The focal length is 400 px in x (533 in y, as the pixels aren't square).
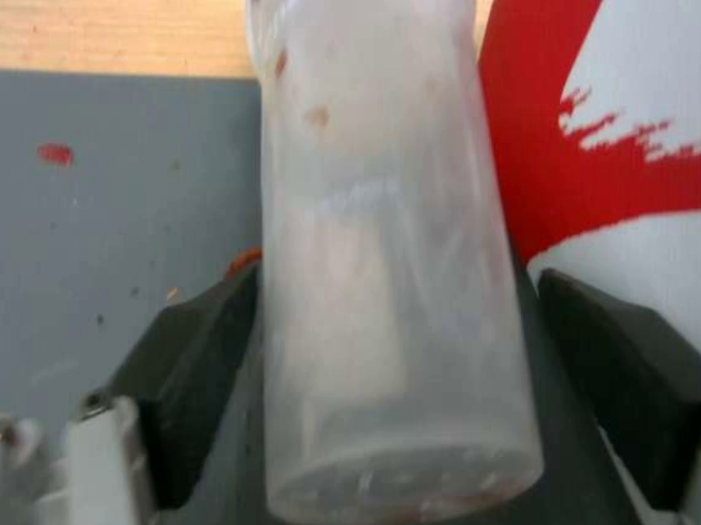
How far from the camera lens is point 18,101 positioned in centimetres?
21.9

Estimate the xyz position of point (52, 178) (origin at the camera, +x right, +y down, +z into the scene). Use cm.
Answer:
(-13.7, -2.9, 18.6)

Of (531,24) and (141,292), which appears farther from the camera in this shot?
(141,292)

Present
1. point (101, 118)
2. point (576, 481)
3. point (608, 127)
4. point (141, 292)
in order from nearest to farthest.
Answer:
point (608, 127) < point (576, 481) < point (141, 292) < point (101, 118)

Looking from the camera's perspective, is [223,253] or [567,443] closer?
[567,443]

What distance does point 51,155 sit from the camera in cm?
19.6

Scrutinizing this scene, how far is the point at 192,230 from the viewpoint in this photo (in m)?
0.170

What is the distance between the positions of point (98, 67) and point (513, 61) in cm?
23.7

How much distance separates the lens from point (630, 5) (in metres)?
0.085

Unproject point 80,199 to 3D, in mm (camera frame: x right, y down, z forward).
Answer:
(-120, -21, 179)

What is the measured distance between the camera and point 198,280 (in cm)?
15.6

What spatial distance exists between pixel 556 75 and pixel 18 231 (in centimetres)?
20.7

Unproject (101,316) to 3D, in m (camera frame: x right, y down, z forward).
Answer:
(-0.090, 0.015, 0.146)

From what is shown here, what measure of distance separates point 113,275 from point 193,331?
0.262ft

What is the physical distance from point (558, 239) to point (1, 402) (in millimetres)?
179

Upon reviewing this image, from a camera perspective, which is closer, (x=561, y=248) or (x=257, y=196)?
(x=561, y=248)

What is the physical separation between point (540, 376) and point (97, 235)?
17.8 cm

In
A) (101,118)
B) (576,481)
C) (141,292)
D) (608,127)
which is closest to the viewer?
(608,127)

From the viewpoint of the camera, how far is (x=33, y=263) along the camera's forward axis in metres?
0.159

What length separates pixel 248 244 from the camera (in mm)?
166

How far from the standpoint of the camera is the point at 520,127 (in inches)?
5.12

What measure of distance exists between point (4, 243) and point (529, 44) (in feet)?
0.674

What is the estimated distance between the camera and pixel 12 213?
0.570ft
